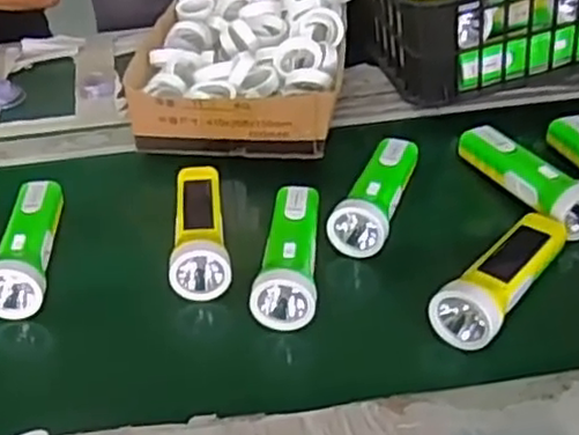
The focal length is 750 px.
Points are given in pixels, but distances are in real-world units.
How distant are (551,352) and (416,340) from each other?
152mm

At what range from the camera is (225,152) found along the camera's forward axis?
75.8 centimetres

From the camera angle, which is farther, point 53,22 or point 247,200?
point 53,22

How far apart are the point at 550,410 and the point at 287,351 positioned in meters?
0.209

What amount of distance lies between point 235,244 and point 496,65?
0.327m

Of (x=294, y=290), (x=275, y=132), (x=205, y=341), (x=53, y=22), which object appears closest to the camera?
(x=294, y=290)

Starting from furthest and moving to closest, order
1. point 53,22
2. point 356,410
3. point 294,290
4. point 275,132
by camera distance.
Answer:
point 53,22 → point 275,132 → point 294,290 → point 356,410

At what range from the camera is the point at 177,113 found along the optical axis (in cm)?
72.9

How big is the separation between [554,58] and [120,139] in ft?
1.495

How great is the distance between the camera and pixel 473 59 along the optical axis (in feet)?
2.621

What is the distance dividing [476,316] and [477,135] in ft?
0.750

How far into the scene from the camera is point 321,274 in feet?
2.296

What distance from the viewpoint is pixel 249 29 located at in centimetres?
83.7

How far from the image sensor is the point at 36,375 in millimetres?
629

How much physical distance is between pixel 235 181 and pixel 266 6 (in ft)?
0.707

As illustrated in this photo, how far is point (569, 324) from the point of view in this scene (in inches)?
28.73

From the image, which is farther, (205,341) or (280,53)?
(280,53)

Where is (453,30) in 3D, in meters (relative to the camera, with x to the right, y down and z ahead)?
(0.159, -0.182, 0.762)

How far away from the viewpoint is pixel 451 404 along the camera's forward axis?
0.552 m

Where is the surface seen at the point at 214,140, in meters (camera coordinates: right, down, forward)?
(-0.075, -0.076, 0.744)

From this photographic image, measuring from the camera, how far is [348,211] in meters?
0.668

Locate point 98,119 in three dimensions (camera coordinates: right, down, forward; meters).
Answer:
(-0.214, -0.110, 0.834)
